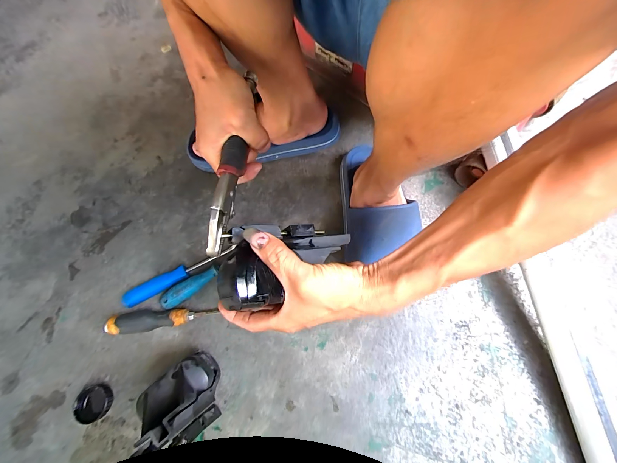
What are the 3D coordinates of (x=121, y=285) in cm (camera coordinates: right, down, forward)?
(-30.2, 8.7, 42.0)

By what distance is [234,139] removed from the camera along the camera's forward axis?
0.905 ft

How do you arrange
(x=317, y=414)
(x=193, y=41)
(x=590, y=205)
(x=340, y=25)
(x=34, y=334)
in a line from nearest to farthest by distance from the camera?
(x=590, y=205) → (x=193, y=41) → (x=340, y=25) → (x=317, y=414) → (x=34, y=334)

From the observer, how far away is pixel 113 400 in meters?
0.360

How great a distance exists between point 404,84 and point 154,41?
2.384 feet

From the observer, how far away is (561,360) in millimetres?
338

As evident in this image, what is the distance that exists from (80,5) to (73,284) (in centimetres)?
74.2

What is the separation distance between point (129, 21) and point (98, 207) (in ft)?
1.710

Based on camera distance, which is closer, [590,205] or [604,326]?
[590,205]

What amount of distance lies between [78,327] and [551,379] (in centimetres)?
69.1

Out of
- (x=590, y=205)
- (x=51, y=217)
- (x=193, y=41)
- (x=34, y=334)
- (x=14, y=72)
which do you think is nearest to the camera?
(x=590, y=205)

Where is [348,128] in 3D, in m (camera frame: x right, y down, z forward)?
(0.079, -0.202, 0.512)

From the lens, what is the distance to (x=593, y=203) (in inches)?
6.87

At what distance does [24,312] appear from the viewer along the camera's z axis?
1.341ft

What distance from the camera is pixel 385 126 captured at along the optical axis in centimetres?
23.3

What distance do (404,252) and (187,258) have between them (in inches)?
13.82

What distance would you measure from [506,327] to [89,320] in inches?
25.08

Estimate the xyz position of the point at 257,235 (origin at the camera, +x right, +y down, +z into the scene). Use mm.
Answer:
(-45, 3, 231)

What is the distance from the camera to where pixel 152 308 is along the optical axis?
16.08 inches

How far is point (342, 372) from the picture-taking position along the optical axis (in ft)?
1.220

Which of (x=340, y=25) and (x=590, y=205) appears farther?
(x=340, y=25)

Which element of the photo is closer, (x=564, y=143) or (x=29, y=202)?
(x=564, y=143)

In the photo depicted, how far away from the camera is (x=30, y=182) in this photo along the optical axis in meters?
0.482
